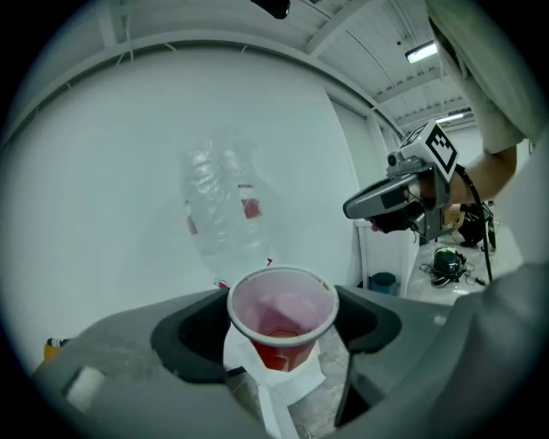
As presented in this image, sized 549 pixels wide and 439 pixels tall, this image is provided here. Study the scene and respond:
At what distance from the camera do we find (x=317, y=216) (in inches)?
37.69

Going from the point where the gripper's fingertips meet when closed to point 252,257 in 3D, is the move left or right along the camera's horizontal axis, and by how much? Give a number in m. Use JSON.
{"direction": "left", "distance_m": 0.088}

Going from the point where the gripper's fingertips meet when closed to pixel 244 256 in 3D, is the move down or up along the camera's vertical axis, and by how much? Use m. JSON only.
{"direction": "down", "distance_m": 0.052}

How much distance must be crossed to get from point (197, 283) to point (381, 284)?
1535 millimetres

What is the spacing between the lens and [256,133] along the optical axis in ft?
2.50

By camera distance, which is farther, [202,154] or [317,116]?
[317,116]

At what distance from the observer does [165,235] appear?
54.4 cm

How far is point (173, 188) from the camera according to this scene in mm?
561

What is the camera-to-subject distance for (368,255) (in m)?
1.10

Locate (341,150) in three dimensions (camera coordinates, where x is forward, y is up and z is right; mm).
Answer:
(1149, 742, 657)

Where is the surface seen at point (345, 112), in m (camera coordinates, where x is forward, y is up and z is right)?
(1.483, 1.676, 1.025)

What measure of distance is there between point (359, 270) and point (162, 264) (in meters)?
1.66

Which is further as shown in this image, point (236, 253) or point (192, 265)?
point (192, 265)

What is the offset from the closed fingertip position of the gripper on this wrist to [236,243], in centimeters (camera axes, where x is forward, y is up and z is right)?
(25.2, -0.7, -12.9)

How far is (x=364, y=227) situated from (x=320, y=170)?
68.9 centimetres

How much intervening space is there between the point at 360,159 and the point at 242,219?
75.55 inches

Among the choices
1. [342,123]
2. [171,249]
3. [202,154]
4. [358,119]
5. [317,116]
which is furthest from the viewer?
[358,119]

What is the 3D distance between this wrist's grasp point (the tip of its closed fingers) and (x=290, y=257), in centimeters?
76.2

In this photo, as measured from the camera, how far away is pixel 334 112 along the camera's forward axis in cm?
116.1

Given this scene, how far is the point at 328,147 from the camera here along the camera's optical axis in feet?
3.48

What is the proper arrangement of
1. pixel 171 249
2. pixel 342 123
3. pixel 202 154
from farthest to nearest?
pixel 342 123
pixel 171 249
pixel 202 154

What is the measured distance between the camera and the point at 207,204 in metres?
0.33

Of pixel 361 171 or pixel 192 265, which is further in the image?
pixel 361 171

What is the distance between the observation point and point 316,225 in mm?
948

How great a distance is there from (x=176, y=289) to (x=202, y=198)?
0.60 metres

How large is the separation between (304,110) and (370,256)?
1537 millimetres

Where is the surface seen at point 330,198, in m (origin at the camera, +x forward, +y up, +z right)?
(1.026, 0.200, 0.441)
